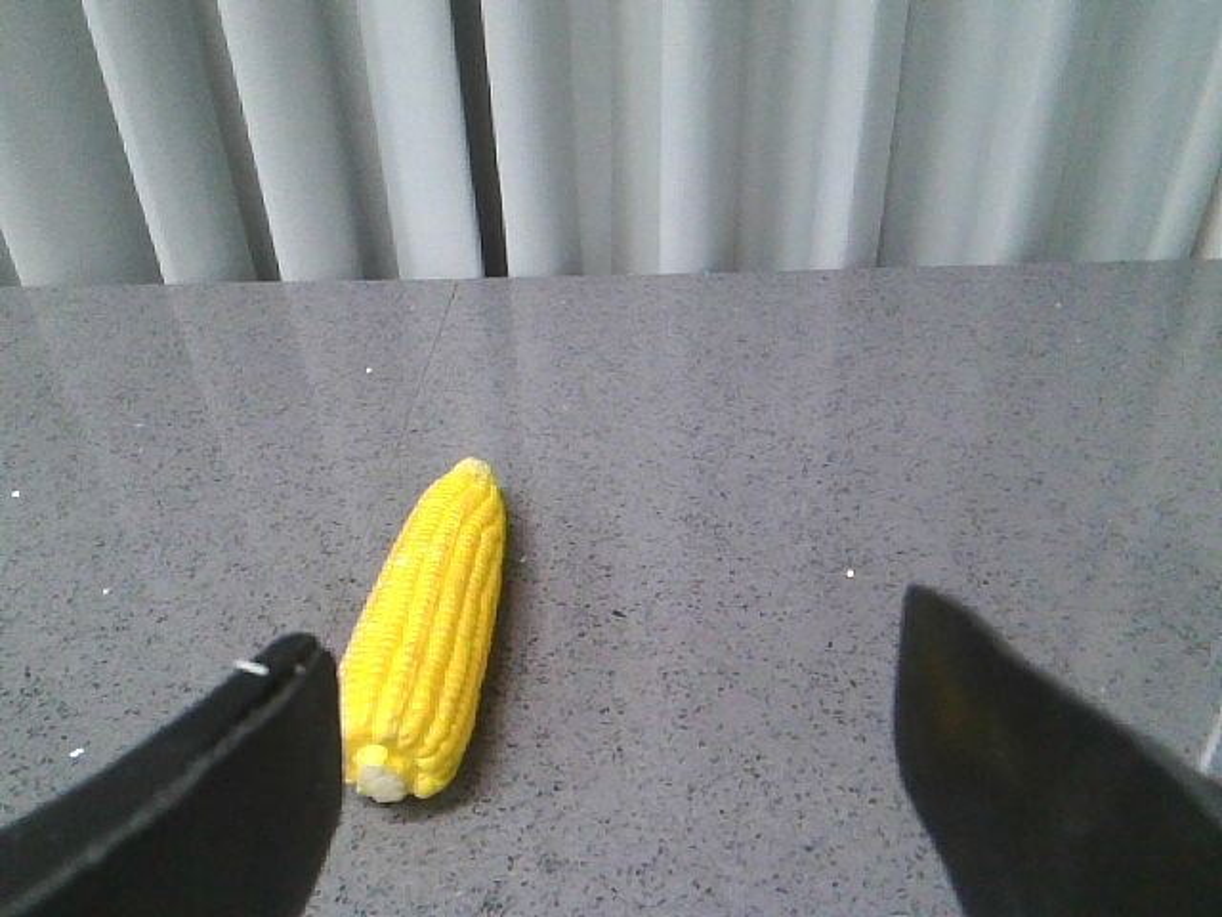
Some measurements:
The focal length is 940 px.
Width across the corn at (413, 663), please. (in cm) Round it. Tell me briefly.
Roughly 5 cm.
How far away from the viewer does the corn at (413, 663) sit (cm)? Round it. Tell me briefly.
About 32 cm from the camera.
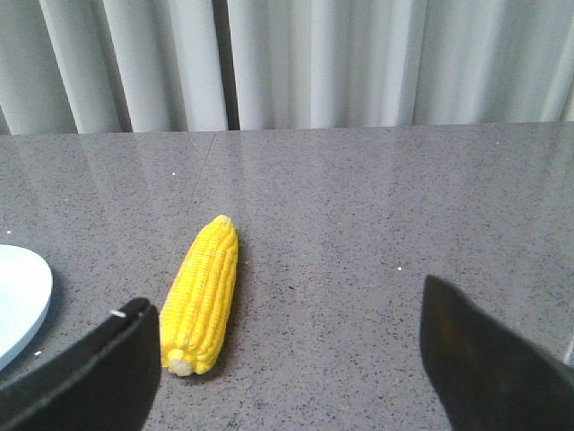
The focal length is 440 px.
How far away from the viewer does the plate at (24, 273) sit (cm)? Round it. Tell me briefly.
About 42 cm from the camera.
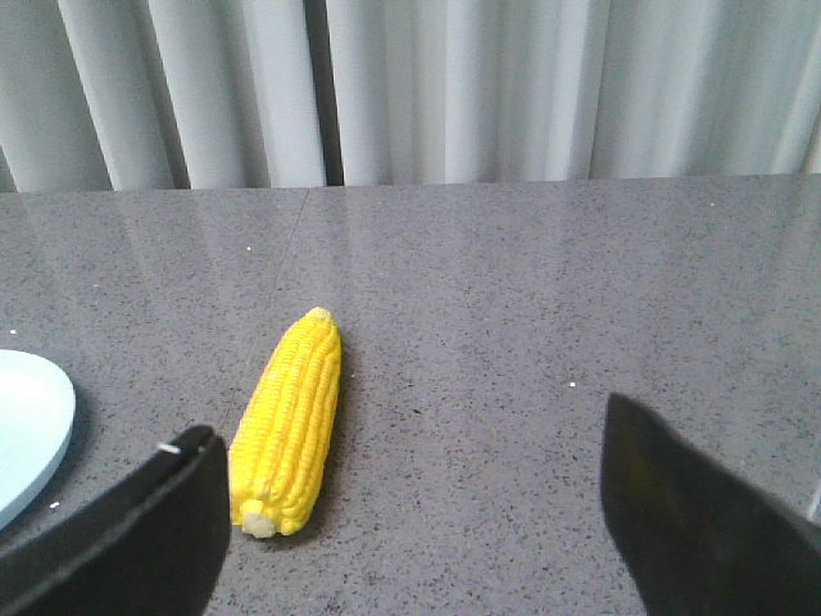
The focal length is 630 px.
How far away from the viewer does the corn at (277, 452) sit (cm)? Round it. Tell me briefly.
About 32 cm from the camera.
